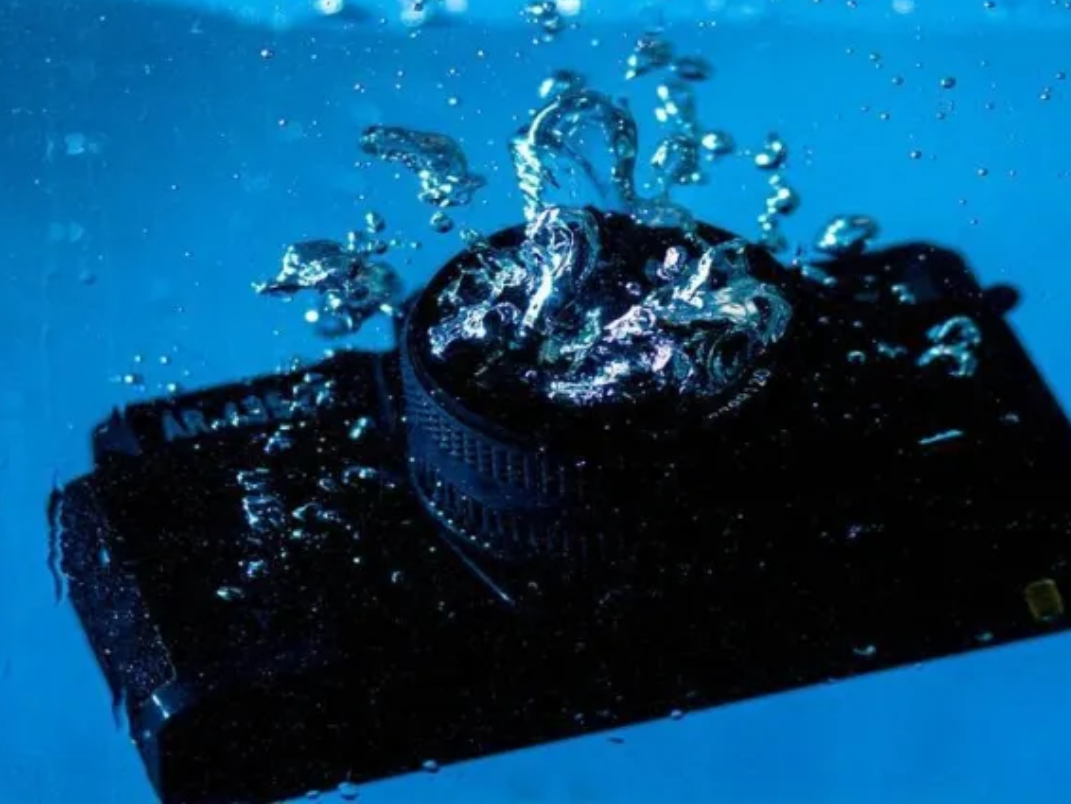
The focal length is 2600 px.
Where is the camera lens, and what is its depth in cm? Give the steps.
Pixel: (583, 381)
Edges: (428, 504), (750, 244)
Size in the image = √((750 - 428)² + (504 - 244)²) = 414 px
True size ≈ 5.4 cm
Distance from the camera = focal length × true size / size in the image = 2600 × 5.4 / 414 = 33.9 cm
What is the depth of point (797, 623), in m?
0.333
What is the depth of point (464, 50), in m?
0.490
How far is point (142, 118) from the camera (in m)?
0.479
